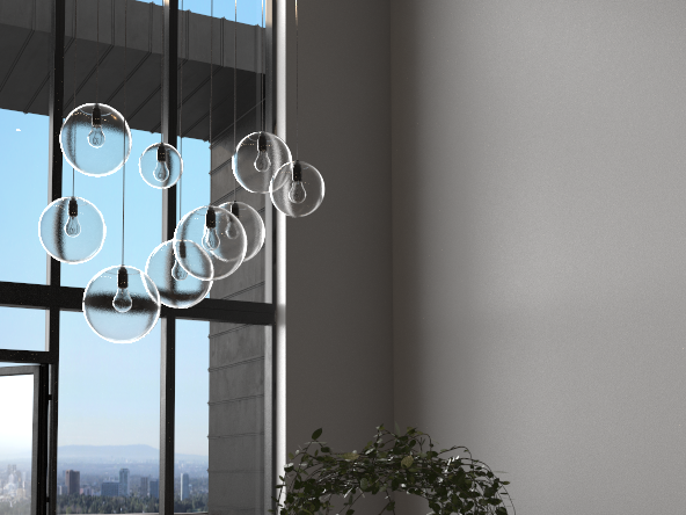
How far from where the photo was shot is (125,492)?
23.2ft

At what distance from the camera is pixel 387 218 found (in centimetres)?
830

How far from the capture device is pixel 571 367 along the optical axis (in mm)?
6290

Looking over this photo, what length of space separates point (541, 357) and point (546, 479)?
0.78 m

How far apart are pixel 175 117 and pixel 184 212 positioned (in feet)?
2.30

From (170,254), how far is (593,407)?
3.48 metres

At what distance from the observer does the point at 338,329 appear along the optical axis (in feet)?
25.9

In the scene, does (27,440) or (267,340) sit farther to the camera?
(267,340)

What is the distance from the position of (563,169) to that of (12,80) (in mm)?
3844

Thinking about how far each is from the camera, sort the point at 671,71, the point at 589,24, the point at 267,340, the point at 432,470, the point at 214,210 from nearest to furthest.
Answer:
the point at 432,470 < the point at 214,210 < the point at 671,71 < the point at 589,24 < the point at 267,340

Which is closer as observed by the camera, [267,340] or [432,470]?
[432,470]

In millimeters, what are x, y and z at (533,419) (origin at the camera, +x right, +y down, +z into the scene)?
(1229, 1043, 6538)

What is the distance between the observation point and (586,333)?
6213mm

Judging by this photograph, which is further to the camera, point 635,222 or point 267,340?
point 267,340

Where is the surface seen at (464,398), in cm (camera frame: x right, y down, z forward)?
(86, 100, 721)

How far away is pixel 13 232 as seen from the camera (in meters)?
7.05

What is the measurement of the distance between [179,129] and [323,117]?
1.15 meters

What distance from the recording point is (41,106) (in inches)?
289

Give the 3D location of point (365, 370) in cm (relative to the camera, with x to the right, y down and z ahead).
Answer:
(18, 89, 793)

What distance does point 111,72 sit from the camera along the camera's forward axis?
7.66 meters

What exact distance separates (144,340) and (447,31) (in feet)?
10.6

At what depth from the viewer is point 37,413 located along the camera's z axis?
6848 mm

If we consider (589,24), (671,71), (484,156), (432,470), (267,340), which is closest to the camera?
(432,470)
